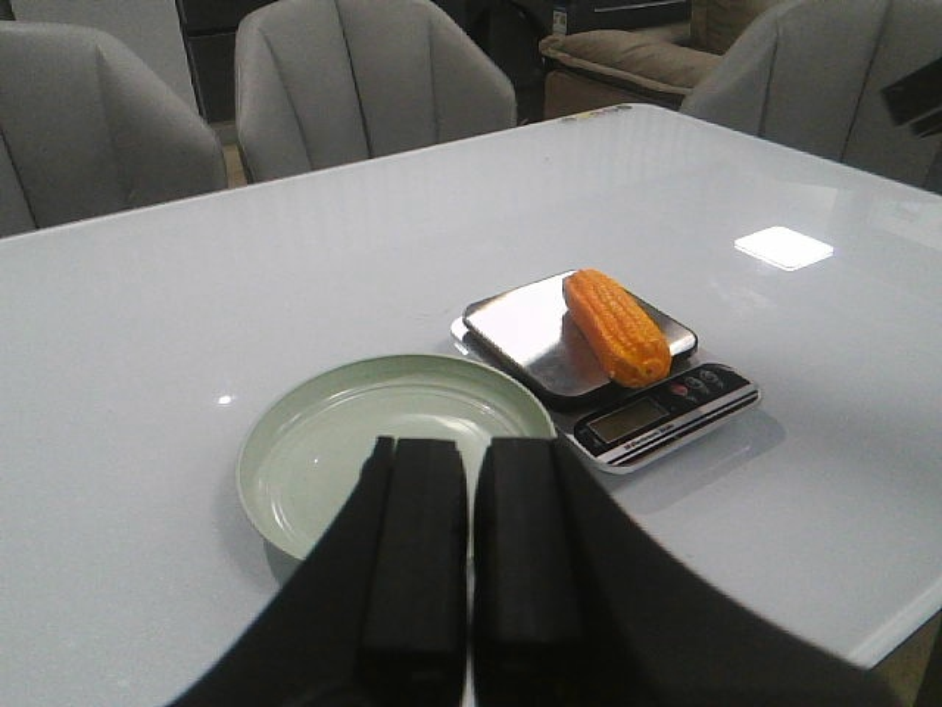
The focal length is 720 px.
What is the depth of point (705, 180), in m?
0.889
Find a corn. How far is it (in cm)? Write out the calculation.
Location: (618, 324)
Opposite edges: (588, 345), (643, 309)
Span in the image = √((643 - 588)² + (345 - 309)²) = 66 px
Actual span ≈ 4.3 cm
Depth = focal length × actual span / span in the image = 720 × 4.3 / 66 = 46.9 cm
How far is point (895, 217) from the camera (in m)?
0.789
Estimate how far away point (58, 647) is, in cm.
37.0
